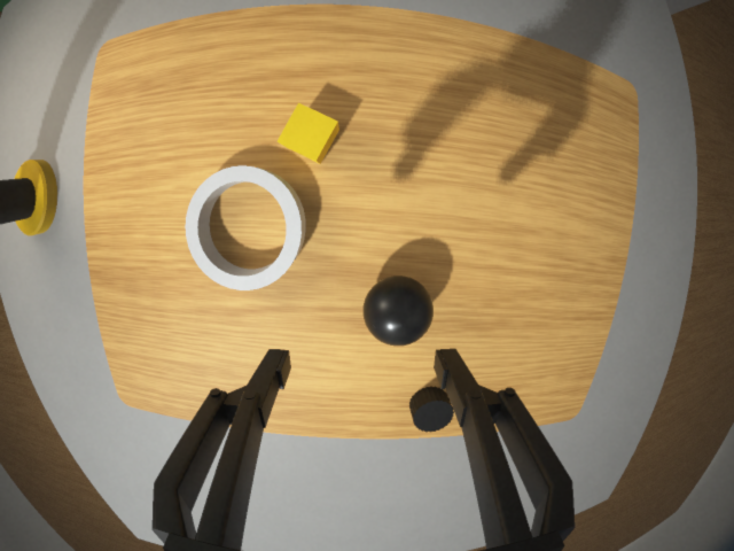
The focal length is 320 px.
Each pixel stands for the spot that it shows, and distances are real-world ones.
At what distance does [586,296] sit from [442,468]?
26.9cm

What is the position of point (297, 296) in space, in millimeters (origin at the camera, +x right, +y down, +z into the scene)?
(-61, 19, 279)

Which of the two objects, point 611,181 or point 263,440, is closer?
point 611,181

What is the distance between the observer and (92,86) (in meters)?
0.208

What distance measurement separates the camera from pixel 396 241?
0.886ft

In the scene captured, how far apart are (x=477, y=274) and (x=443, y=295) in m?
0.037

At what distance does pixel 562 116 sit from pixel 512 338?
22.8 cm

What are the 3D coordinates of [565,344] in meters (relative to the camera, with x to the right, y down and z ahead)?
(0.224, 0.078, 0.309)

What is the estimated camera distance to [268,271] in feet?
0.810

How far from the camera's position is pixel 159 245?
0.259 m

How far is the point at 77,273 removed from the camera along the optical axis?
0.260m

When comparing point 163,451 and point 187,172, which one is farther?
point 163,451

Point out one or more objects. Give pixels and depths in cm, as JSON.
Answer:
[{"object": "block", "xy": [309, 133], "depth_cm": 21.3}, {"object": "ball", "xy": [398, 310], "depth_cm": 22.8}, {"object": "cap", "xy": [430, 409], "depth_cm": 28.9}]

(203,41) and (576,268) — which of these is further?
(576,268)

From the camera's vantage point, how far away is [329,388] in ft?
1.001

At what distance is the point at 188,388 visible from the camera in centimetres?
30.0

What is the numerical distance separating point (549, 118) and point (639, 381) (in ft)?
1.300

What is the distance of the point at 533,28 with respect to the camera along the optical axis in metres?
0.219
